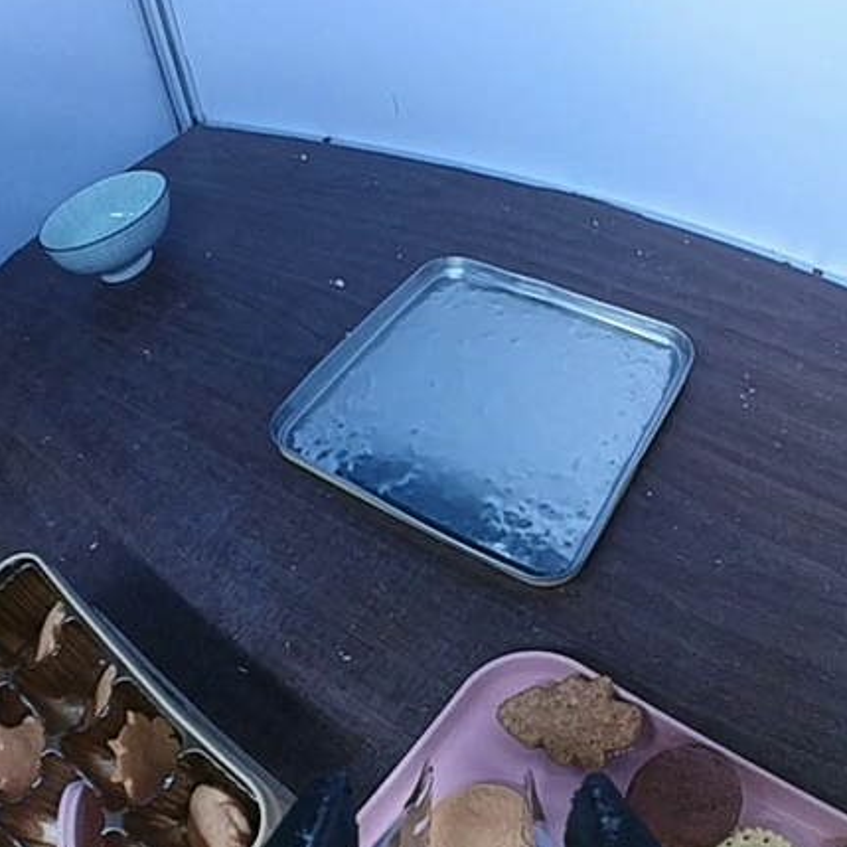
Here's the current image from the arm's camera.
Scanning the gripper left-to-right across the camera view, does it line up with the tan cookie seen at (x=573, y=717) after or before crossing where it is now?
after
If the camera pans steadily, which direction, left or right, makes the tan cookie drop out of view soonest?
left
